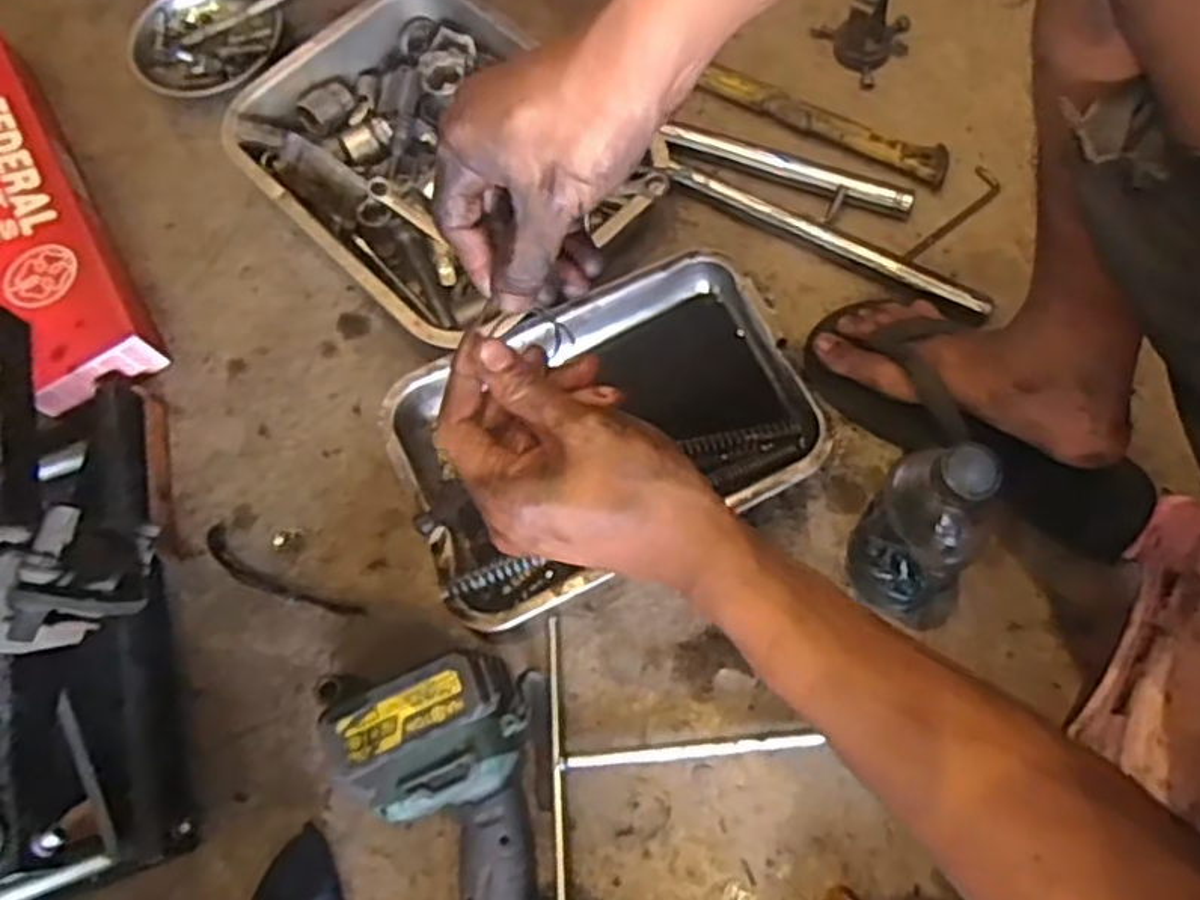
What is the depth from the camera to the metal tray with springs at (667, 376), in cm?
68.1
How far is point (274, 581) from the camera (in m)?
0.67
